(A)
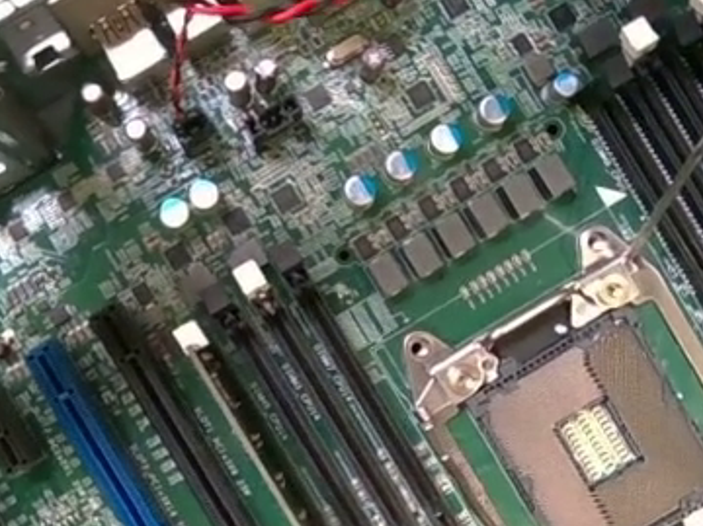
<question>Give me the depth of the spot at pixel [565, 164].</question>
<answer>21.8 cm</answer>
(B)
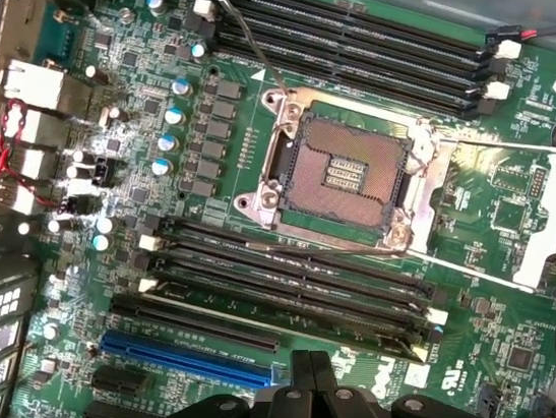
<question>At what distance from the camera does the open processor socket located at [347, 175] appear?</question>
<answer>21.1 cm</answer>
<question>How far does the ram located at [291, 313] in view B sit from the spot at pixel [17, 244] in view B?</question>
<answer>14.7 cm</answer>
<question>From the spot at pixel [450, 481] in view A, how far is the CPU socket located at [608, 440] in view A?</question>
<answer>4.5 cm</answer>
